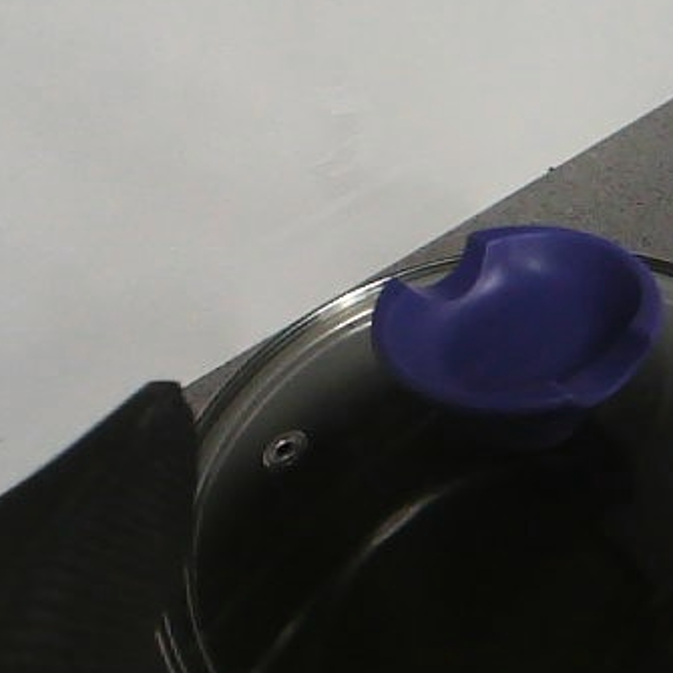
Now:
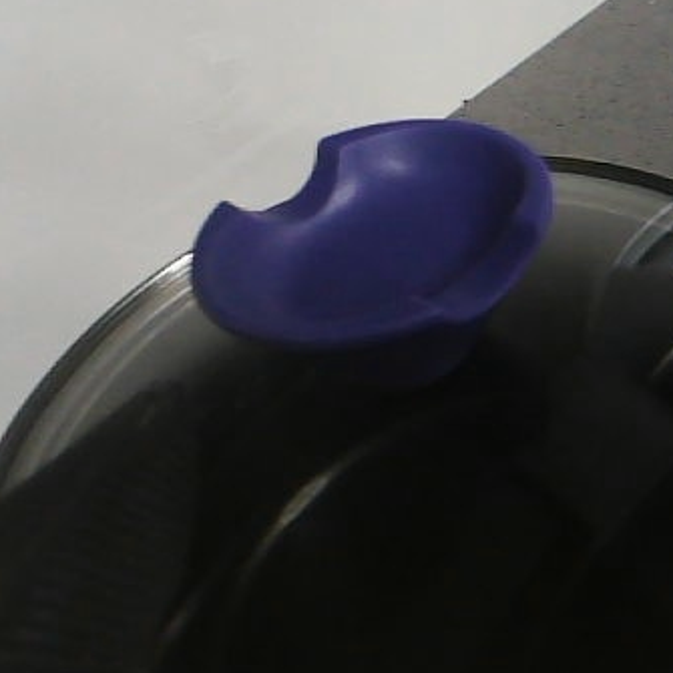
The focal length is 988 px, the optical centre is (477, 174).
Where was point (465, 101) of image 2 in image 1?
[550, 169]
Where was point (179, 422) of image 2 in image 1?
on the gripper
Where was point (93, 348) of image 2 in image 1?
[252, 374]
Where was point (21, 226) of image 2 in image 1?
[157, 244]
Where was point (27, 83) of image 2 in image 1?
[182, 121]
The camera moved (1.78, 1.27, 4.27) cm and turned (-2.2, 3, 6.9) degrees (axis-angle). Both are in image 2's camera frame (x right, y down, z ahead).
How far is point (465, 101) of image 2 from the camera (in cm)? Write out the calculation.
Same point in image 1: (550, 169)
Lens distortion: small
Without the rotation = (550, 169) rotated by (2.2, -3, -6.9) degrees = (495, 126)
Disparity in x = 495 - 465 = 30 px
Pixels from centre = 495 - 477 = 18 px
Depth = (focal length * move right - pixels from centre * move ahead) / disparity = (988 * 1.78 - 18 * 4.27) / 30 = (1758.64 - 76.86) / 30 = 1681.78 / 30 = 56.1 cm
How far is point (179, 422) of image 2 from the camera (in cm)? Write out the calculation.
Same point in image 1: it moves with the camera, so can't triangulate
Depth ~ 9.8 cm
